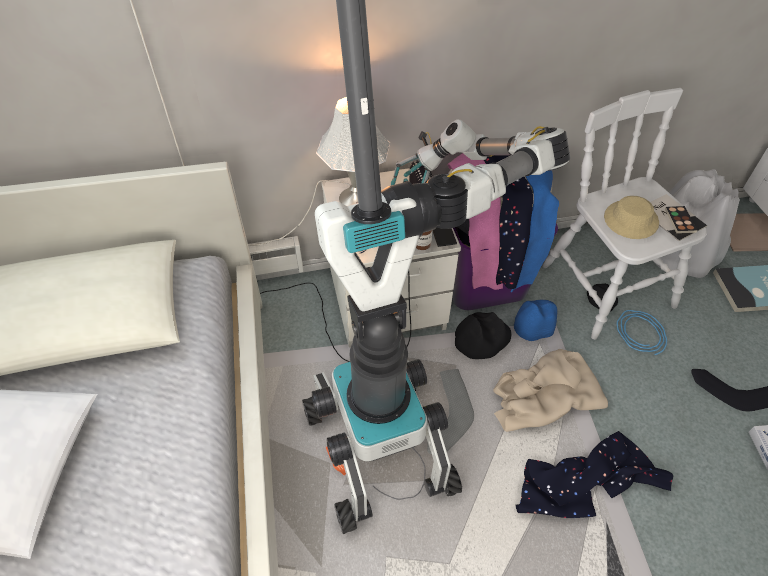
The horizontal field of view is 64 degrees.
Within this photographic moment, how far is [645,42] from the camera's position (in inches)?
87.29

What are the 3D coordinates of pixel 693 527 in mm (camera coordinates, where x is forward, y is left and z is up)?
(2041, -1028, -795)

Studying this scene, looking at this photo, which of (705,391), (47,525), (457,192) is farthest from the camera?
(705,391)

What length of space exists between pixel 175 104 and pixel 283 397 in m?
1.106

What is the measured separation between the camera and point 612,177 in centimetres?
273.3

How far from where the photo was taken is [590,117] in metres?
2.126

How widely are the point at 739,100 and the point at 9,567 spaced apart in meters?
3.008

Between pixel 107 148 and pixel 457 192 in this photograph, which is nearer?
pixel 457 192

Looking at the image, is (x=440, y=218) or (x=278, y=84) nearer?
(x=440, y=218)

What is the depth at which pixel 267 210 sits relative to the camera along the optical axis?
7.936 ft

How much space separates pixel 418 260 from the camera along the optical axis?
7.003 ft

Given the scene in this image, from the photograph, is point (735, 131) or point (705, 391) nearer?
point (705, 391)

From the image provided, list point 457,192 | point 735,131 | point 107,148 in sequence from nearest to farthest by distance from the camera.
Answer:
point 457,192
point 107,148
point 735,131

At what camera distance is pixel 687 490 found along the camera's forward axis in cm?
211.9

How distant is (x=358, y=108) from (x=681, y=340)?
6.276ft

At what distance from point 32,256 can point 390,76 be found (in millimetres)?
1388

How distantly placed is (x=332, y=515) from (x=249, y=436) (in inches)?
16.20

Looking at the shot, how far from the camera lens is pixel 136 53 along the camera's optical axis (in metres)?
1.829

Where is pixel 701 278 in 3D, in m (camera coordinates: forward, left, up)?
(2.719, -1.405, 0.042)

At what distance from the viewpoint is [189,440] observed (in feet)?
5.818

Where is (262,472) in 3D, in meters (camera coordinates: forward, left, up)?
(1.843, 0.364, -0.553)

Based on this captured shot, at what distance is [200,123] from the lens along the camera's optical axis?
2.057m

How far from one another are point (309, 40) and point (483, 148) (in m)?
0.641
